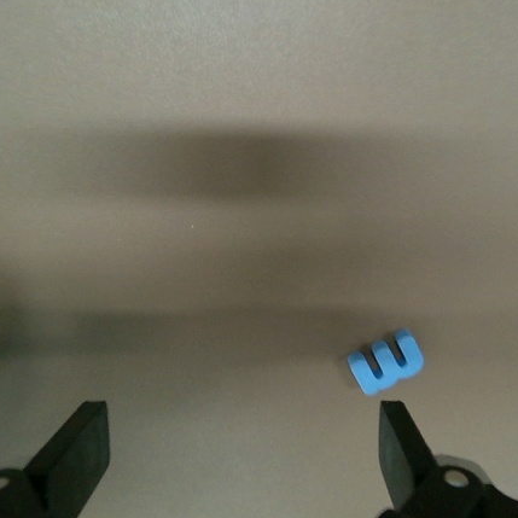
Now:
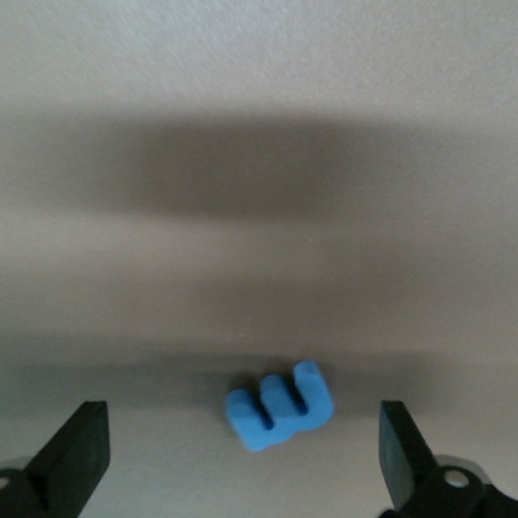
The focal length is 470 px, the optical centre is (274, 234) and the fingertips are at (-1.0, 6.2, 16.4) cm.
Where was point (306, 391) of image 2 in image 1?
[405, 350]
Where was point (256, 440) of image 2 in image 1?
[370, 386]
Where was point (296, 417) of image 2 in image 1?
[398, 368]
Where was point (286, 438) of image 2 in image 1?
[392, 384]
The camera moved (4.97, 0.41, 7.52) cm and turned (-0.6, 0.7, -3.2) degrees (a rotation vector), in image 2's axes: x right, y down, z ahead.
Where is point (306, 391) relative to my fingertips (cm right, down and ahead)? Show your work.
Match in image 1: (405, 350)
Lens distortion: small
With the camera's turn undone = (405, 350) rotated by (0.6, -0.7, 3.2) degrees = (392, 351)
Parallax in x = 392 - 306 = 86 px
Pixels from centre = 392 - 274 = 118 px
Depth = (focal length · move right - pixels from centre · move ahead) / parallax = (470 · 4.97 - 118 · 7.52) / 86 = (2335.9 - 887.36) / 86 = 1448.54 / 86 = 16.8 cm
Right of the camera = (x - centre x) · depth / focal length = (306 - 274) · 16.8 / 470 = 1.1 cm
Down from the camera = (y - centre y) · depth / focal length = (391 - 234) · 16.8 / 470 = 5.6 cm
From the fingertips = (right, down, depth) - fingertips = (1.1, 5.6, 16.8) - (-1.0, 6.2, 16.4) = (2.1, -0.6, 0.4) cm
Would closing now pinch that exact spot? maybe
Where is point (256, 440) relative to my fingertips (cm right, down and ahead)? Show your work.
Match in image 1: (370, 386)
Lens distortion: small
With the camera's turn undone = (370, 386) rotated by (0.6, -0.7, 3.2) degrees = (355, 385)
Parallax in x = 355 - 256 = 99 px
Pixels from centre = 355 - 274 = 81 px
Depth = (focal length · move right - pixels from centre · move ahead) / parallax = (470 · 4.97 - 81 · 7.52) / 99 = (2335.9 - 609.12) / 99 = 1726.78 / 99 = 17.4 cm
Right of the camera = (x - centre x) · depth / focal length = (256 - 274) · 17.4 / 470 = -0.7 cm
Down from the camera = (y - centre y) · depth / focal length = (440 - 234) · 17.4 / 470 = 7.6 cm
From the fingertips = (right, down, depth) - fingertips = (-0.7, 7.6, 17.4) - (-1.0, 6.2, 16.4) = (0.3, 1.4, 1.0) cm
Would closing now pinch that exact spot? maybe
